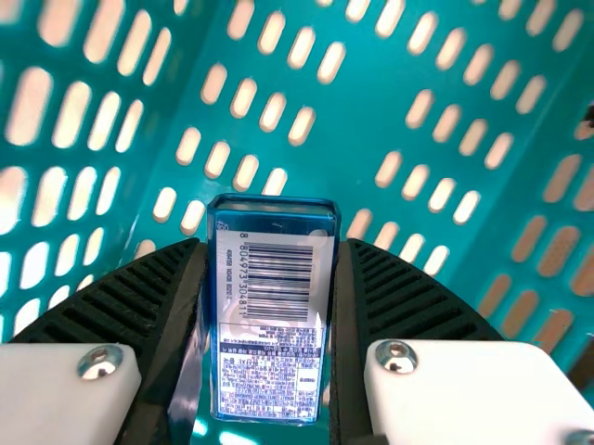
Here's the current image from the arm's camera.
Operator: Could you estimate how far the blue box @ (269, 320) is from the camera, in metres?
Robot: 0.116 metres
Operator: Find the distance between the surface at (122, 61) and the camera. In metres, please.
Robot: 0.142 metres
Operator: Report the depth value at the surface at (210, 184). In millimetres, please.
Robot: 211 millimetres
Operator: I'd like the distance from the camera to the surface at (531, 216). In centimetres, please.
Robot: 18.9 centimetres
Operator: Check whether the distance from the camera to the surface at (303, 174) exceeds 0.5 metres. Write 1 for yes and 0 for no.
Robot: 0
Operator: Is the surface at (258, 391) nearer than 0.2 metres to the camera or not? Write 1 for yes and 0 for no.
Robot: 1
